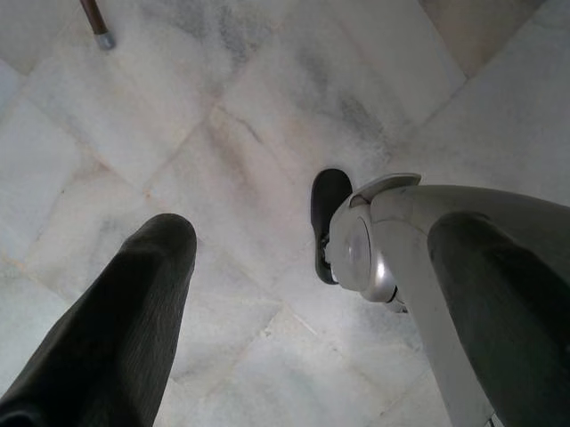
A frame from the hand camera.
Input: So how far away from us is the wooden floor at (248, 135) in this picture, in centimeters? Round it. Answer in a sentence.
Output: I don't see any wooden floor in this image.
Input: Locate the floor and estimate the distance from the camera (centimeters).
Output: (177, 134), 60 cm
